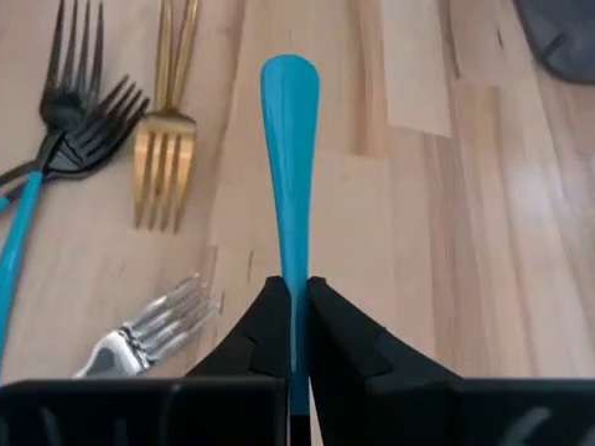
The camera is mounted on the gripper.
> I'm wondering how far point [32, 390] is from point [534, 208]. Use millimeters.
264 mm
> How do point [546, 190] and point [367, 237] compare, which is closer to the camera?
point [367, 237]
> Verify: point [534, 208] has smaller depth from the camera than point [32, 390]. Return a boolean.
false
